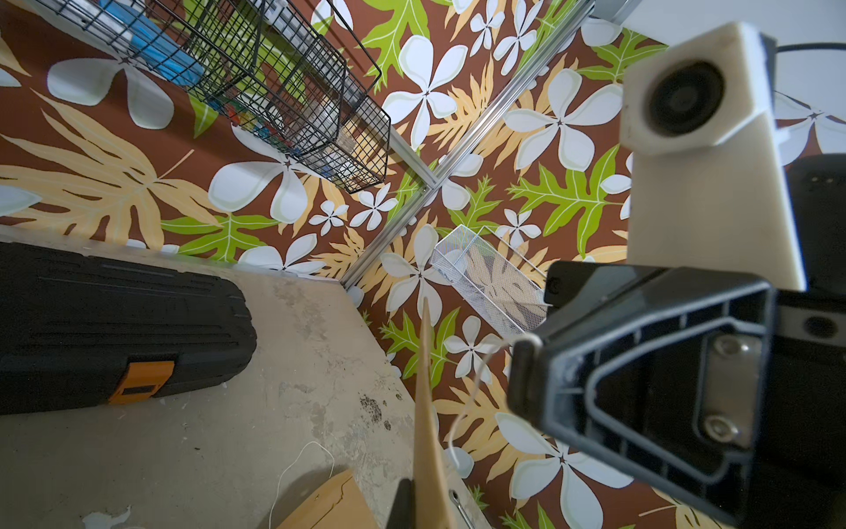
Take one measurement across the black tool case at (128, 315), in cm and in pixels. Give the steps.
True size ≈ 13.8 cm
Opposite edges: (128, 262), (128, 401)
Size in the image = 401 - 262 = 139 px
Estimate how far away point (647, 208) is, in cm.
12.4
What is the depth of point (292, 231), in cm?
63.0
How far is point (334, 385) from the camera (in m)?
0.526
